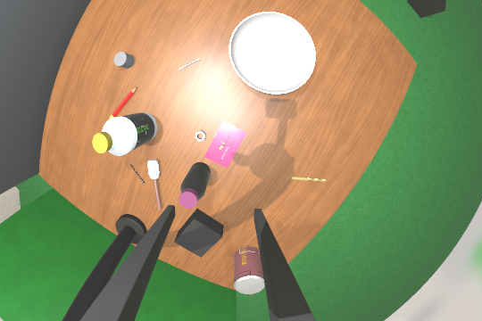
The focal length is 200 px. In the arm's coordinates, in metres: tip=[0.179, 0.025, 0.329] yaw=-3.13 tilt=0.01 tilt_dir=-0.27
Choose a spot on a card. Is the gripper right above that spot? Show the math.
Card: pixel (225, 144)
Going straight down, the gripper lands at: (225, 143)
Error right in the image: about 0.000 m
Error up in the image: about 0.000 m
Image right, in the arm's axes = (cos(yaw), sin(yaw)) = (cos(-3.13), sin(-3.13)) = (-1.000, -0.012)
Image up, in the arm's axes = (-sin(yaw), cos(yaw)) = (0.012, -1.000)
Move = error right * image right + error up * image up = 0.000 * (-1.000, -0.012) + 0.000 * (0.012, -1.000) = (0.000, 0.000) m
Target = tip + move = (0.179, 0.025) + (0.000, 0.000) = (0.179, 0.025) m
Length of the move = sqrt(0.000^2 + 0.000^2) = 0.000 m
Lined up (within 0.02 m)? 0.000 < 0.02, so yes
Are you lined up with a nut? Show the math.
Nut: pixel (198, 138)
Going straight down, the gripper lands at: (225, 143)
Error right in the image: about -0.054 m
Error up in the image: about 0.012 m
Image right, in the arm's axes = (cos(yaw), sin(yaw)) = (cos(-3.13), sin(-3.13)) = (-1.000, -0.012)
Image up, in the arm's axes = (-sin(yaw), cos(yaw)) = (0.012, -1.000)
Move = error right * image right + error up * image up = -0.054 * (-1.000, -0.012) + 0.012 * (0.012, -1.000) = (0.054, -0.011) m
Target = tip + move = (0.179, 0.025) + (0.054, -0.011) = (0.233, 0.014) m
Length of the move = sqrt(0.054^2 + (-0.011)^2) = 0.055 m
Lined up (within 0.02 m)? 0.055 >= 0.02, so no
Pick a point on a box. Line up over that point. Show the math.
Box: pixel (199, 233)
Going straight down, the gripper lands at: (225, 143)
Error right in the image: about -0.051 m
Error up in the image: about -0.192 m
Image right, in the arm's axes = (cos(yaw), sin(yaw)) = (cos(-3.13), sin(-3.13)) = (-1.000, -0.012)
Image up, in the arm's axes = (-sin(yaw), cos(yaw)) = (0.012, -1.000)
Move = error right * image right + error up * image up = -0.051 * (-1.000, -0.012) + (-0.192) * (0.012, -1.000) = (0.049, 0.193) m
Target = tip + move = (0.179, 0.025) + (0.049, 0.193) = (0.228, 0.218) m
Length of the move = sqrt(0.049^2 + 0.193^2) = 0.199 m
Already lined up (within 0.02 m)? 0.199 >= 0.02, so no
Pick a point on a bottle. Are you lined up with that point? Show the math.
Bottle: pixel (195, 185)
Going straight down, the gripper lands at: (225, 143)
Error right in the image: about -0.045 m
Error up in the image: about -0.047 m
Image right, in the arm's axes = (cos(yaw), sin(yaw)) = (cos(-3.13), sin(-3.13)) = (-1.000, -0.012)
Image up, in the arm's axes = (-sin(yaw), cos(yaw)) = (0.012, -1.000)
Move = error right * image right + error up * image up = -0.045 * (-1.000, -0.012) + (-0.047) * (0.012, -1.000) = (0.044, 0.048) m
Target = tip + move = (0.179, 0.025) + (0.044, 0.048) = (0.223, 0.073) m
Length of the move = sqrt(0.044^2 + 0.048^2) = 0.065 m
Lined up (within 0.02 m)? 0.065 >= 0.02, so no
